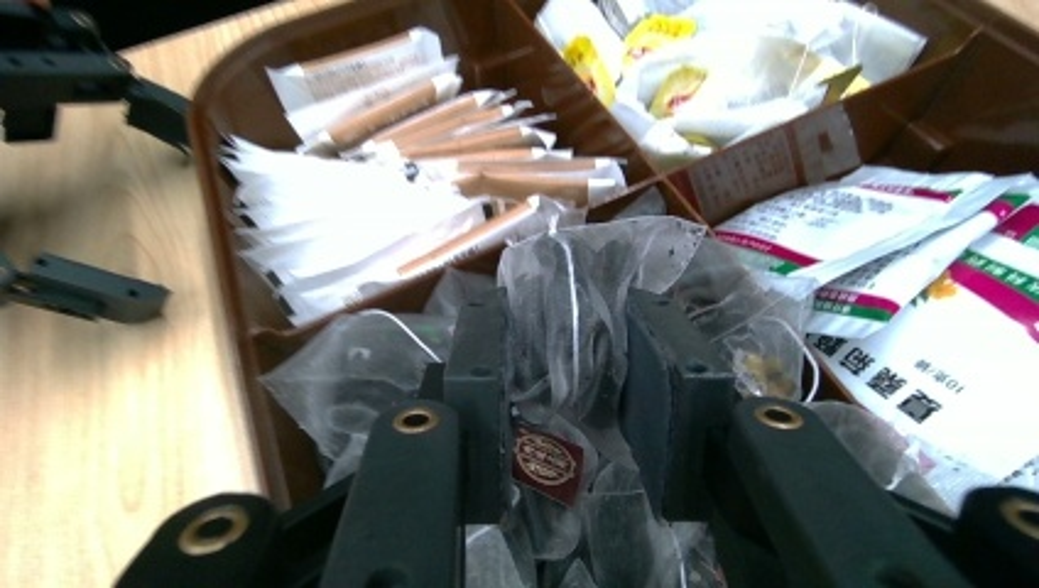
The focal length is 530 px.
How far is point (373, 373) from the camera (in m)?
0.132
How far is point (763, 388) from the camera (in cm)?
12.3
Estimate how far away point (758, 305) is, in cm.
13.1
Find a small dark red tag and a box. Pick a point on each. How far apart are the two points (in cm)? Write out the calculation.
Small dark red tag: pixel (547, 456), depth ≈ 9.9 cm
Box: pixel (949, 116), depth ≈ 19.5 cm
Gap across the image ≈ 18.1 cm
Depth gap = 19.5 − 9.9 = 9.6 cm
Distance = √(gap across the image² + depth gap²) = √(18.1² + 9.6²) = 20.5 cm
